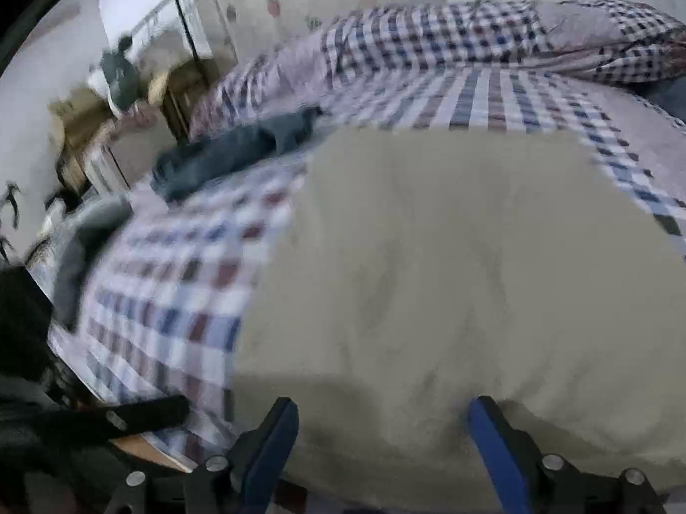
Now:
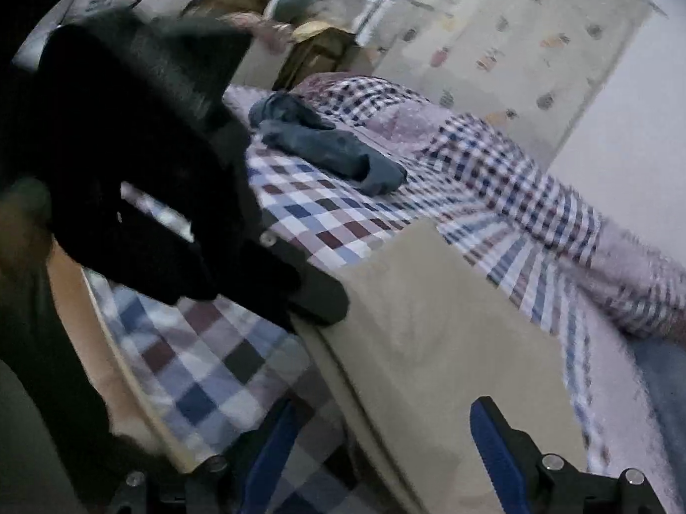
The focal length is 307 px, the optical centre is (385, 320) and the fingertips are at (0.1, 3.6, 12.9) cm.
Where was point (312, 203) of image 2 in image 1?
[229, 213]
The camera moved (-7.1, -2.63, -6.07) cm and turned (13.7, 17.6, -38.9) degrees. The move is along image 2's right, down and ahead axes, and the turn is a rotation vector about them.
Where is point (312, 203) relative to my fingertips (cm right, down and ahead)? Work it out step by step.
Same point in image 1: (229, 213)
Lens distortion: significant, but it mostly cancels in the depth
Corrected for the turn = (229, 213) rotated by (-13.7, -17.6, 38.9) degrees = (212, 164)
Disparity in x = 212 - 312 = -100 px
Pixels from centre = 212 - 385 = -173 px
Depth = (focal length * move right - pixels from centre * move ahead) / disparity = (307 * (-7.1) - (-173) * (-6.07)) / (-100) = (-2179.7 - 1050.11) / (-100) = -3229.81 / (-100) = 32.3 cm
Right of the camera: about -8.3 cm
Down from the camera: about -13.4 cm
Offset = (right, down, depth) - fingertips = (-8.3, -13.4, 32.3) - (0.1, 3.6, 12.9) = (-8.4, -17.0, 19.4) cm
Between the fingers? no
